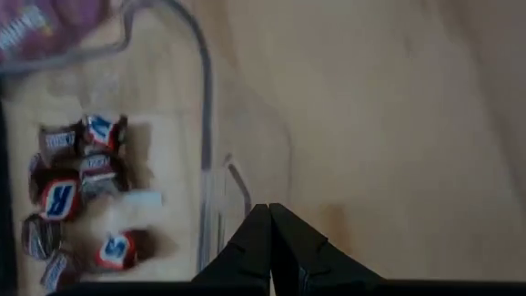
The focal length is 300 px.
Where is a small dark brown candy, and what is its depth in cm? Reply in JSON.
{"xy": [59, 139], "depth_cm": 22.0}
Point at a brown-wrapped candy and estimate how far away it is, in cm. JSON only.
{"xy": [104, 135], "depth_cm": 20.7}
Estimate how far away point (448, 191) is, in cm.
13.6
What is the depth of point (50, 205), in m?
0.22
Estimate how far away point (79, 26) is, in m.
0.26
